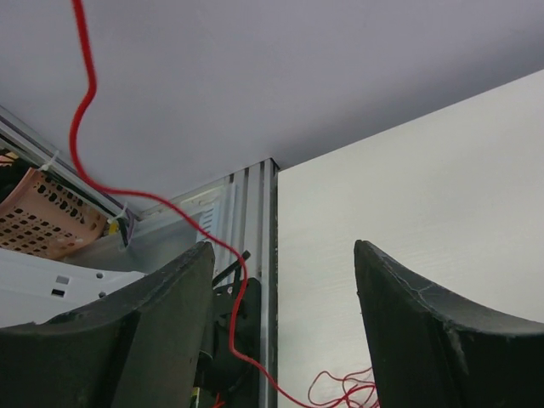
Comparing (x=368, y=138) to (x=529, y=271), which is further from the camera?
(x=368, y=138)

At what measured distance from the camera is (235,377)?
0.369m

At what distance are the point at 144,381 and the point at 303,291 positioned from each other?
13.76 inches

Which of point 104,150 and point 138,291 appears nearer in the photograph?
point 138,291

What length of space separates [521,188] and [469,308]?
34.8 cm

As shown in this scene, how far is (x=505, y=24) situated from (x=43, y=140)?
657 millimetres

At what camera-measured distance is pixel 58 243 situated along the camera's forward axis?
0.706 metres

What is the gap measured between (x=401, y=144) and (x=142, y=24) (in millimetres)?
351

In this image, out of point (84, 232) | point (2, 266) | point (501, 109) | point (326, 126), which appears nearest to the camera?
point (2, 266)

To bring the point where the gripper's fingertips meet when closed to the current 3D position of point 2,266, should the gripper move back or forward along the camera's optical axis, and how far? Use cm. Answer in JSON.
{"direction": "forward", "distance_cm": 10.5}

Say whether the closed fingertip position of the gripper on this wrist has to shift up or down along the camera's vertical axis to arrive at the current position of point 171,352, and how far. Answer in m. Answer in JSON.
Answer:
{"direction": "down", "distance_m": 0.022}

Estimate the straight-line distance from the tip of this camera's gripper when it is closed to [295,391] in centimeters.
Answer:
26.7

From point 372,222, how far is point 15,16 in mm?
482

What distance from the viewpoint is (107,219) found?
2.408 ft

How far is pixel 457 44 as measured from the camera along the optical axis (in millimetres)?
449

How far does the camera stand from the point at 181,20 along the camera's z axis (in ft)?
1.437

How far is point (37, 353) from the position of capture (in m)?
0.048

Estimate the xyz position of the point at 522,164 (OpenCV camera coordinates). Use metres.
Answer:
(0.259, -0.041, 0.368)

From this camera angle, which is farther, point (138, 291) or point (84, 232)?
point (84, 232)

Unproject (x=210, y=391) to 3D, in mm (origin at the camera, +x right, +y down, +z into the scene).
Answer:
(-61, 188, 369)

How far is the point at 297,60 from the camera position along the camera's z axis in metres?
0.473

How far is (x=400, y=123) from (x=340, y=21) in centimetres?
18.1

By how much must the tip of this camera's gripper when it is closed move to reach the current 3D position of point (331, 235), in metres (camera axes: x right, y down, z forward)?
(0.069, 0.020, 0.295)

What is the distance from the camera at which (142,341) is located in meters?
0.079

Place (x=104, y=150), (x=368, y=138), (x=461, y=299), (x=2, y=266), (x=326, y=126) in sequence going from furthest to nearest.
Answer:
(x=104, y=150) → (x=326, y=126) → (x=368, y=138) → (x=2, y=266) → (x=461, y=299)

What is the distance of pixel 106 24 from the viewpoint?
44.2 cm

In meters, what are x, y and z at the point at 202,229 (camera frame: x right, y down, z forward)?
(-0.107, 0.039, 0.578)
